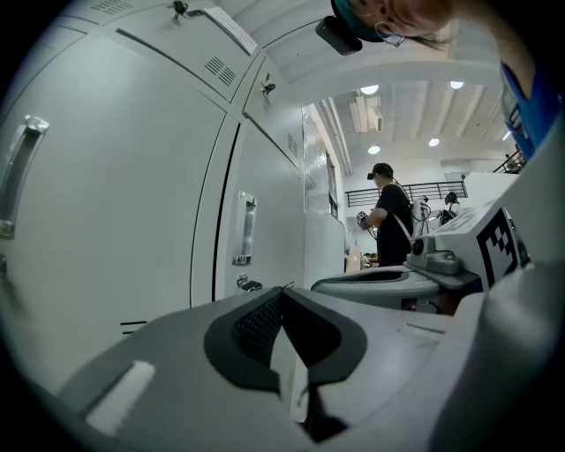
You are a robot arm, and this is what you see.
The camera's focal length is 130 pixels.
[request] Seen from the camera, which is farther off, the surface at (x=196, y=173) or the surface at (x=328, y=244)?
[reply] surface at (x=328, y=244)
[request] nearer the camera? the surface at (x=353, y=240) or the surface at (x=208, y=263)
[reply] surface at (x=208, y=263)
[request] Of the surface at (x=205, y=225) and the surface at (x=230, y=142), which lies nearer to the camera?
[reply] surface at (x=205, y=225)
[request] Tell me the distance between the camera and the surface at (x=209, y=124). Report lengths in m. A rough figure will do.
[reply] 0.16
